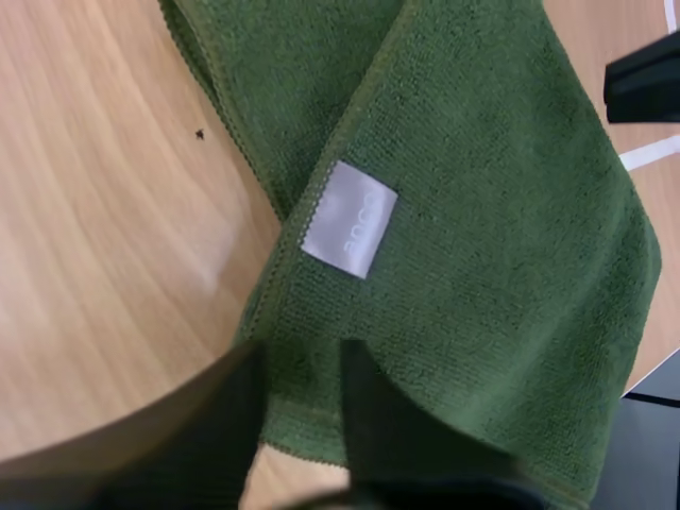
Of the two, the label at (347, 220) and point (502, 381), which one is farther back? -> point (502, 381)
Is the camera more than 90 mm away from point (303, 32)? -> yes
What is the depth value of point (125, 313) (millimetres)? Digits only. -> 135
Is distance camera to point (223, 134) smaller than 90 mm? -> no
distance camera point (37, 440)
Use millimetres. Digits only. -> 125
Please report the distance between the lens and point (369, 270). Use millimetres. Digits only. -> 143
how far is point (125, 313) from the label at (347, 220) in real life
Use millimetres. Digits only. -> 79
